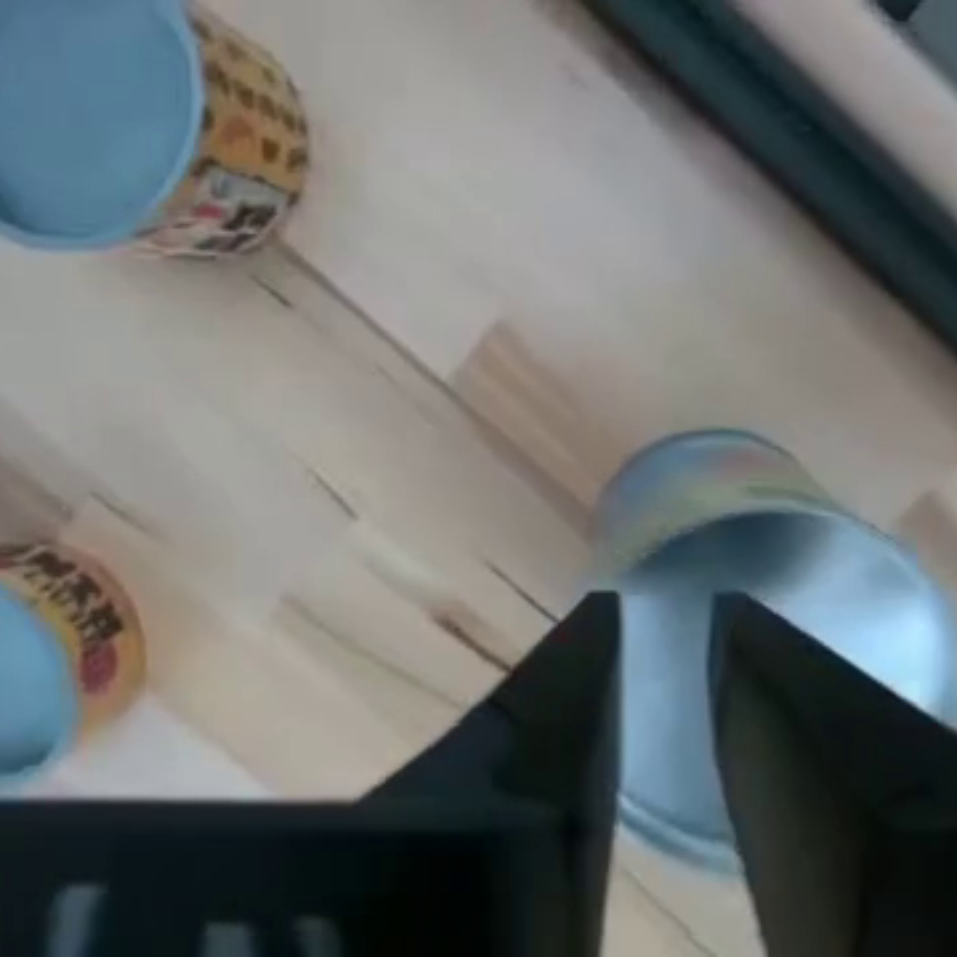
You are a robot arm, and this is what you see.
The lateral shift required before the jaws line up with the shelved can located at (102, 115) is 109 mm left.
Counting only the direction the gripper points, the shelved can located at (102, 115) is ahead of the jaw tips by 95 mm.
